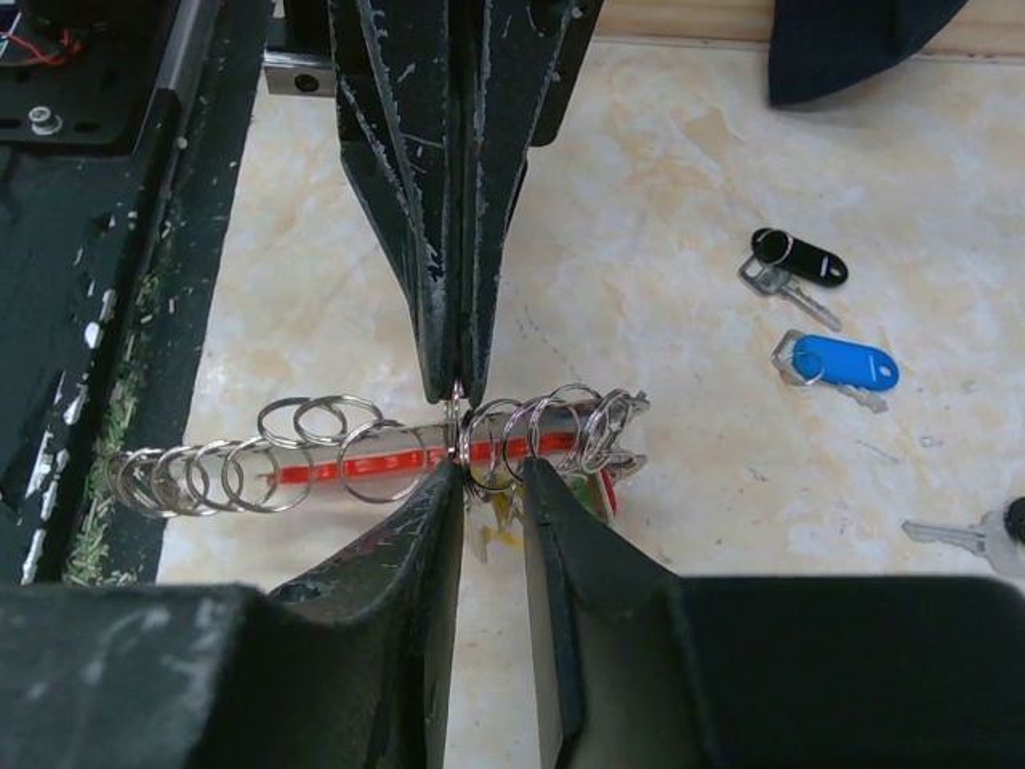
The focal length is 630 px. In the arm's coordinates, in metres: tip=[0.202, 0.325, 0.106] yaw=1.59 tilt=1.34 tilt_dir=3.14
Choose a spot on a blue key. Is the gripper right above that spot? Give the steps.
Blue key: at (841, 362)
Spot straight below the gripper: (476, 558)
Gap right in the image ≈ 0.158 m
Gap up in the image ≈ 0.085 m
Image right, in the arm's axes = (cos(yaw), sin(yaw)) = (cos(1.59), sin(1.59)) = (-0.019, 1.000)
Image up, in the arm's axes = (-sin(yaw), cos(yaw)) = (-1.000, -0.019)
Move = gap right × image right + gap up × image up = 0.158 × (-0.019, 1.000) + 0.085 × (-1.000, -0.019) = (-0.088, 0.156) m
New position = tip + move = (0.202, 0.325) + (-0.088, 0.156) = (0.114, 0.481) m
Length of the move = √((-0.088)² + 0.156²) = 0.179 m
Lined up (within 0.02 m)? 0.179 ≥ 0.02, so no
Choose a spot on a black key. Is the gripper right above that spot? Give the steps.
Black key: at (796, 258)
Spot straight below the gripper: (476, 558)
Gap right in the image ≈ 0.149 m
Gap up in the image ≈ 0.140 m
Image right, in the arm's axes = (cos(yaw), sin(yaw)) = (cos(1.59), sin(1.59)) = (-0.019, 1.000)
Image up, in the arm's axes = (-sin(yaw), cos(yaw)) = (-1.000, -0.019)
Move = gap right × image right + gap up × image up = 0.149 × (-0.019, 1.000) + 0.140 × (-1.000, -0.019) = (-0.143, 0.146) m
New position = tip + move = (0.202, 0.325) + (-0.143, 0.146) = (0.059, 0.471) m
Length of the move = √((-0.143)² + 0.146²) = 0.204 m
Lined up (within 0.02 m)? 0.204 ≥ 0.02, so no
